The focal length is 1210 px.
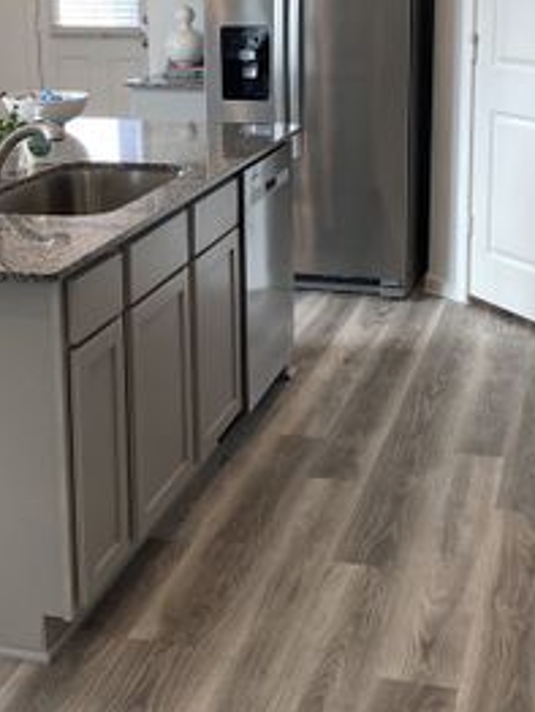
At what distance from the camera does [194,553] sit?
10.7 ft

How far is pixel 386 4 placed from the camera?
199 inches

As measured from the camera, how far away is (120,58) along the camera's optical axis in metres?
7.48

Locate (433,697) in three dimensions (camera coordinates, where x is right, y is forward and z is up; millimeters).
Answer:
(348, 2651, -708)

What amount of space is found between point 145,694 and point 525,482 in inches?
57.5

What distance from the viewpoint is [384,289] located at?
18.0 ft

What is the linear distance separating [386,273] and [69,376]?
10.1 ft

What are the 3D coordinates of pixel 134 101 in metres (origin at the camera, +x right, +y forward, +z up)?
(-0.66, 5.92, 1.27)

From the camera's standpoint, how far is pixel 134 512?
301cm

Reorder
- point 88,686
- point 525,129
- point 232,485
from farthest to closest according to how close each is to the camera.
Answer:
point 525,129 → point 232,485 → point 88,686

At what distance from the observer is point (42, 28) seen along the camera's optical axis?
7553 millimetres

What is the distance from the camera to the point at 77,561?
2690 millimetres

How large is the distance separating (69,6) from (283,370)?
4.00 m

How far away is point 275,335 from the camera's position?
13.8ft

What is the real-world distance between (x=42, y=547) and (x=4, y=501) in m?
0.13

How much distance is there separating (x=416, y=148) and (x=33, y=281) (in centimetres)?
330

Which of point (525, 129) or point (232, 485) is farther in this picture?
point (525, 129)

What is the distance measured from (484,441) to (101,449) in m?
1.58

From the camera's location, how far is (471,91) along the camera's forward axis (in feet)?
16.9

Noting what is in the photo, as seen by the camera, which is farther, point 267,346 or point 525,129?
point 525,129

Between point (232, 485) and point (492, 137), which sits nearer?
point (232, 485)

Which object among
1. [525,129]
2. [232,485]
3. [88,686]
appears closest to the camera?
[88,686]

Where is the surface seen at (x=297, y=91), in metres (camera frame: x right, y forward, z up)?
(0.13, 5.30, 1.18)
